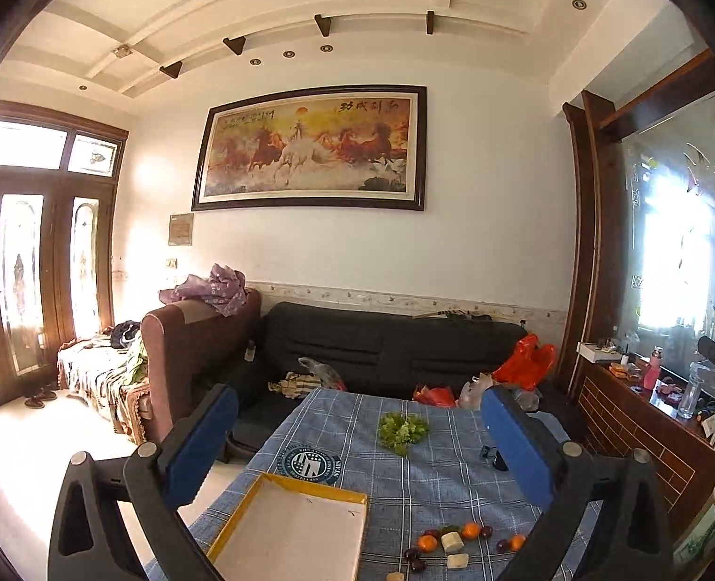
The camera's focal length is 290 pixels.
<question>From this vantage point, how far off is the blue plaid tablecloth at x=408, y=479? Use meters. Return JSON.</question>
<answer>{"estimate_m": 0.57}</answer>
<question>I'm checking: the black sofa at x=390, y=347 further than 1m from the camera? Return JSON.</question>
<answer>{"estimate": true}</answer>
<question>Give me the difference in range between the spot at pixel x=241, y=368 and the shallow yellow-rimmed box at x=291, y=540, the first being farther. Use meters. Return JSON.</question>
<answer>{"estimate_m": 1.23}</answer>
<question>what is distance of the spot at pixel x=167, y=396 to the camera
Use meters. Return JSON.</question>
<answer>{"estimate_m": 1.20}</answer>
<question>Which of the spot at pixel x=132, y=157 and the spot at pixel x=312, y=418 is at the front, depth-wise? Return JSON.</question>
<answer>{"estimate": "spot at pixel x=312, y=418"}</answer>
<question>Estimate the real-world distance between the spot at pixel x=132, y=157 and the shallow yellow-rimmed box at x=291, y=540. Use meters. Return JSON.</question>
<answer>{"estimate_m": 3.63}</answer>
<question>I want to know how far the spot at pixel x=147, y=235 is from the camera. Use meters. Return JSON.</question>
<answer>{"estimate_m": 2.30}</answer>
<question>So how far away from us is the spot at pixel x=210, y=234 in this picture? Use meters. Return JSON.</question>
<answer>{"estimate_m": 2.18}</answer>
